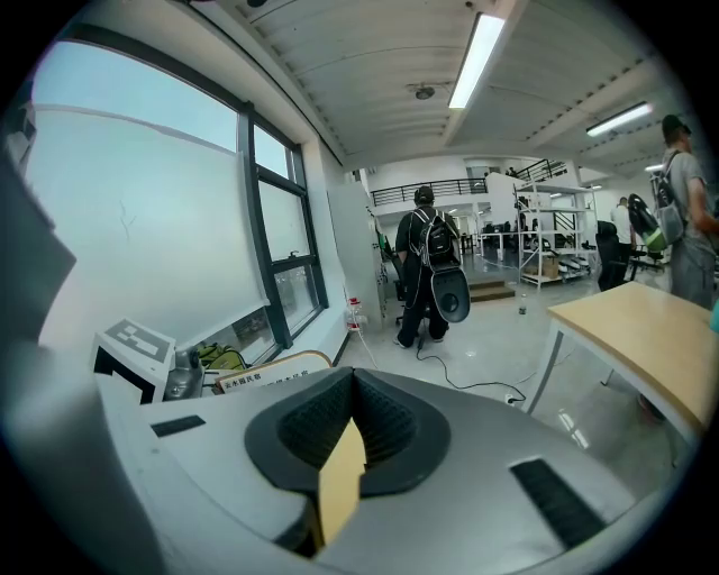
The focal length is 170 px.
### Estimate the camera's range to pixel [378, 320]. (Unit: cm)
204.1

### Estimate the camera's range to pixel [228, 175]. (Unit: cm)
90.8

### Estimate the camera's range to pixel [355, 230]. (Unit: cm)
188.5

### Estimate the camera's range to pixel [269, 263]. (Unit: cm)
120.9

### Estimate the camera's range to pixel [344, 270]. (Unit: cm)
201.1

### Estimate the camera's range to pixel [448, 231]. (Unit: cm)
124.2

